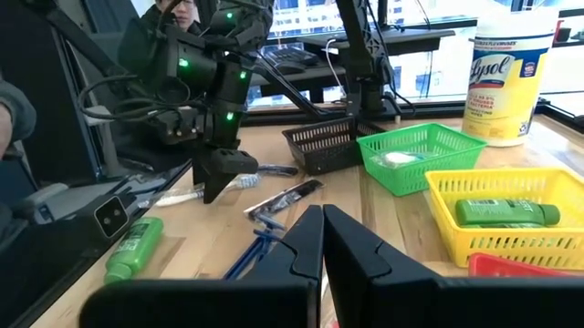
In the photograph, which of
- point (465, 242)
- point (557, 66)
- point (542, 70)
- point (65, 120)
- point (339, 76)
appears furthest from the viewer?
point (557, 66)

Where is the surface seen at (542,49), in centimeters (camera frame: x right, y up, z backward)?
(37.1, 17.5, -44.6)

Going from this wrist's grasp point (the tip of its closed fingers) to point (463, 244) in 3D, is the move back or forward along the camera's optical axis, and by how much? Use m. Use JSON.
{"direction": "forward", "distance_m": 0.165}

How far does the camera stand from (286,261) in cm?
6.4

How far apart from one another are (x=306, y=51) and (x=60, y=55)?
1.919m

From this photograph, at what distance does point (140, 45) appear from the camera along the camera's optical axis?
1.194 feet

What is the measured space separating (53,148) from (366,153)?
270.1 centimetres

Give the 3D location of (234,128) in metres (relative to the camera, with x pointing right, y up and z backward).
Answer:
(-0.089, 0.051, -0.419)

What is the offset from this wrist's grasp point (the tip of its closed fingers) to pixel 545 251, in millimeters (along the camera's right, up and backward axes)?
(210, -58, -153)

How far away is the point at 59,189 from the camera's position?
2.649 feet

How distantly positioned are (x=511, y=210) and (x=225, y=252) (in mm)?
321

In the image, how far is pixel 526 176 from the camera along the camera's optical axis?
1.102 ft

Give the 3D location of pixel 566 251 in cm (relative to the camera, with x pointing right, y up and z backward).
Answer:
(23.6, -7.6, -25.9)

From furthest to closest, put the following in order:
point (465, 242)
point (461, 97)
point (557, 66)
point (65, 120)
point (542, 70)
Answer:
1. point (557, 66)
2. point (65, 120)
3. point (461, 97)
4. point (542, 70)
5. point (465, 242)

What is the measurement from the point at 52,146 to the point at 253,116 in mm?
2307

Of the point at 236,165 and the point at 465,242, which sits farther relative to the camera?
the point at 236,165

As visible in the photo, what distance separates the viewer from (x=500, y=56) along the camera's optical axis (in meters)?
0.462

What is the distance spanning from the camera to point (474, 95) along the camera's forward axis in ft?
1.698

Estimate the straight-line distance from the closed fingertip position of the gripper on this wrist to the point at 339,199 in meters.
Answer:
0.321

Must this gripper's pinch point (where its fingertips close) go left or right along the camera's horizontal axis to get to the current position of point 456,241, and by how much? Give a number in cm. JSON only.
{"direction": "right", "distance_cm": 13.7}

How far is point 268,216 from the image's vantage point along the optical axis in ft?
1.309

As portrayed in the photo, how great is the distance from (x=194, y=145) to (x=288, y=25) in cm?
316.7

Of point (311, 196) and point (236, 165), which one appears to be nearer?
point (236, 165)

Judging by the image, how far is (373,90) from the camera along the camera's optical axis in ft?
2.245

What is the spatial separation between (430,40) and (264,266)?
4.098 ft

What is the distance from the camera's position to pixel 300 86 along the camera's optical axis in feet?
3.315
